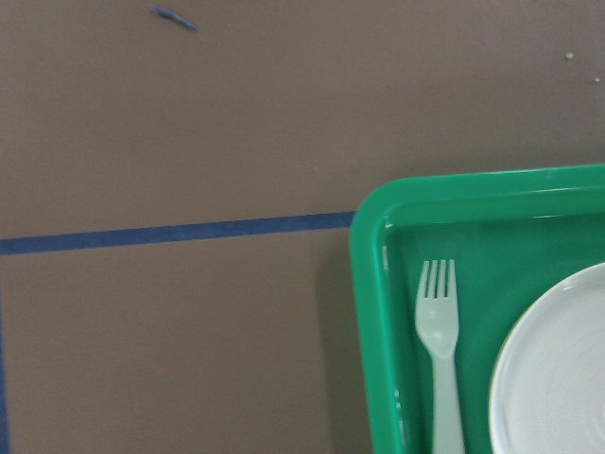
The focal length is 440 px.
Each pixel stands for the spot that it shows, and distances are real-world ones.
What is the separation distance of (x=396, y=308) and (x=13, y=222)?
245mm

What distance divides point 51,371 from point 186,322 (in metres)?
0.089

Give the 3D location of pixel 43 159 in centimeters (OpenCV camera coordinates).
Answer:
(-16.5, -4.4, 27.9)

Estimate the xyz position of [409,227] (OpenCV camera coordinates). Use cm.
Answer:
(6.6, -0.1, 26.9)

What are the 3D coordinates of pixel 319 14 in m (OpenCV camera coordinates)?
(0.011, -0.138, 0.283)

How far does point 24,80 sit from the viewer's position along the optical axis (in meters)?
0.282

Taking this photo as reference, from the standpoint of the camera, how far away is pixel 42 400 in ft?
0.888

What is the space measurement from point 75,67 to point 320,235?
0.192 metres

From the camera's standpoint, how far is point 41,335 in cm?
27.3

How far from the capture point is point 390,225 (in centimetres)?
26.1

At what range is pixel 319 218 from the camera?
276mm

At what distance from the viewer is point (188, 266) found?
10.81 inches

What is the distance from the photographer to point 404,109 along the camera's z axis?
0.916 feet

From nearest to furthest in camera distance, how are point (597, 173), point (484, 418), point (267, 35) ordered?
point (597, 173)
point (484, 418)
point (267, 35)

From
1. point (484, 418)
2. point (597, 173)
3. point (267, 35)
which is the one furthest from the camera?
point (267, 35)

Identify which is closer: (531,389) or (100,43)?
(531,389)

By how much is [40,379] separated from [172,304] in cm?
9.4

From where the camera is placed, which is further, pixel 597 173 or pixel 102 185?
pixel 102 185

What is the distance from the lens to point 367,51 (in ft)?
0.923

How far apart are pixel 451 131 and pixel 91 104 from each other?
23.1 cm

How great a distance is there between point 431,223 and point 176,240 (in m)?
0.159

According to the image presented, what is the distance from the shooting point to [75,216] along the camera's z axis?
277mm
